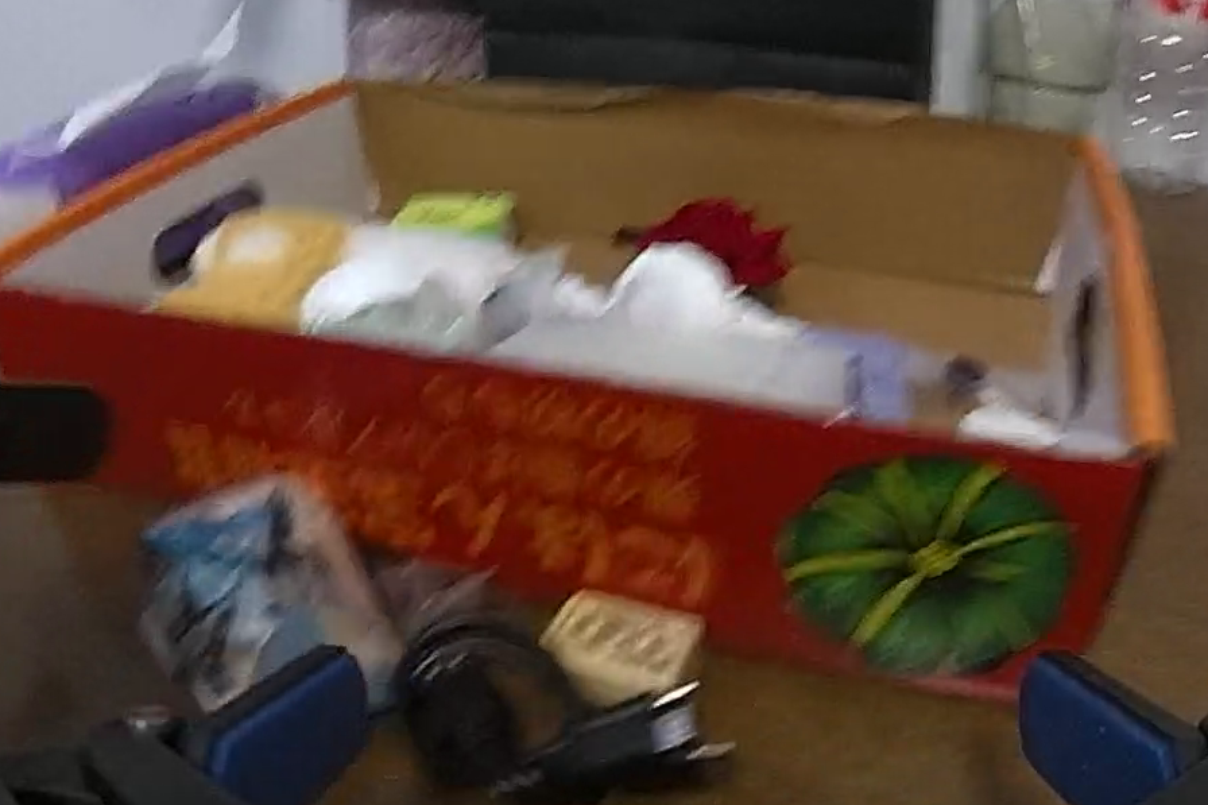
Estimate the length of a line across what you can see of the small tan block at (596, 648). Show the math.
Real size ≈ 3.6 cm
Edges: (541, 634), (698, 674)
Apparent size = √((698 − 541)² + (674 − 634)²) = 162 px
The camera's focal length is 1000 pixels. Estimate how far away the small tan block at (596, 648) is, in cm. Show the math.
Depth = focal length × real size / apparent size = 1000 × 3.6 / 162 = 22.2 cm
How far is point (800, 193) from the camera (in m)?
0.397
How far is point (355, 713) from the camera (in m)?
0.127
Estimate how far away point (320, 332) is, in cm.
21.0
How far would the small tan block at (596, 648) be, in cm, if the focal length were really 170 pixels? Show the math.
Depth = focal length × real size / apparent size = 170 × 3.6 / 162 = 3.8 cm
